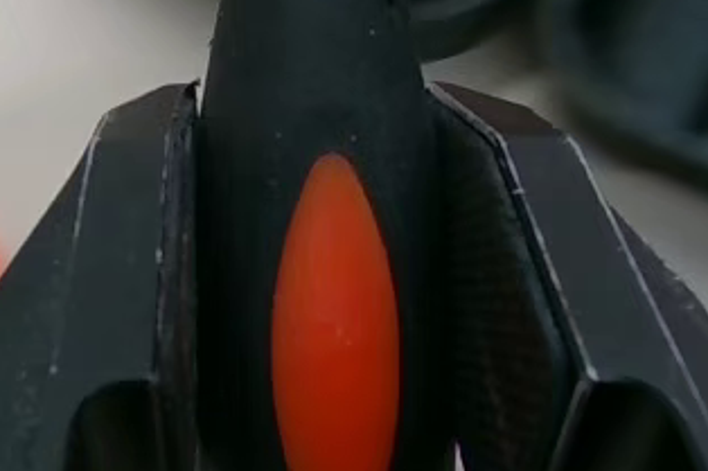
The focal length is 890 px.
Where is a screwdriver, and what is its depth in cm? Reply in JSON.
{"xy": [325, 451], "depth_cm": 7.1}
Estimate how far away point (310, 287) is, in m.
0.071
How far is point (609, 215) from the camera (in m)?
0.065
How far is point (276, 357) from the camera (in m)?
0.071
